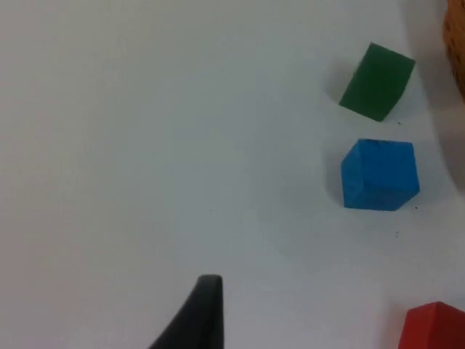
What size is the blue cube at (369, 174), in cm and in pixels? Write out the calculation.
Physical size ≈ 6.9 cm
Endpoints: (341, 174), (417, 174)
Size in the image = 417 − 341 = 76 px
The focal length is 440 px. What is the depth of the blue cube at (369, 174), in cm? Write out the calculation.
Depth = focal length × physical size ÷ size in the image = 440 × 6.9 ÷ 76 = 39.9 cm
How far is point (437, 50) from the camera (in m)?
0.528
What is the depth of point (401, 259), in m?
0.412
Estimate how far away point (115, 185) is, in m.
0.414
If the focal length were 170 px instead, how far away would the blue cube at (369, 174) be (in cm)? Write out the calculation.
Depth = focal length × physical size ÷ size in the image = 170 × 6.9 ÷ 76 = 15.4 cm
